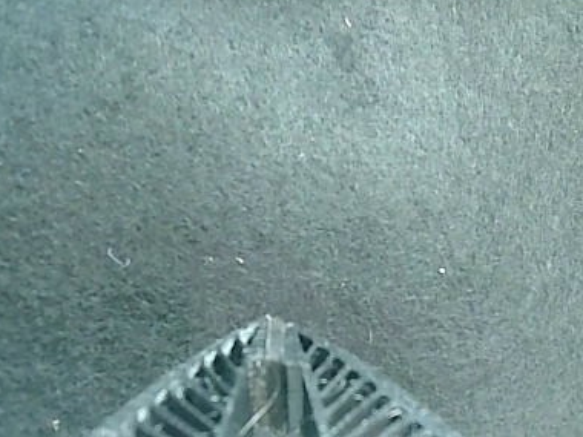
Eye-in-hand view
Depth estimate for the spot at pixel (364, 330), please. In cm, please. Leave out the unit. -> 15.7
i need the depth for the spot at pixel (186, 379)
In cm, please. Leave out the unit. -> 10.9
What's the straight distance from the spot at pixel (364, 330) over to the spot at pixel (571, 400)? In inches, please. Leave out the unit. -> 2.2
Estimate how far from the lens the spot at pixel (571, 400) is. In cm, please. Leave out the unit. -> 16.7
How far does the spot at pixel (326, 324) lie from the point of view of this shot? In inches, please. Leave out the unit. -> 6.1
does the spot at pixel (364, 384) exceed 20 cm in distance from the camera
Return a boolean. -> false
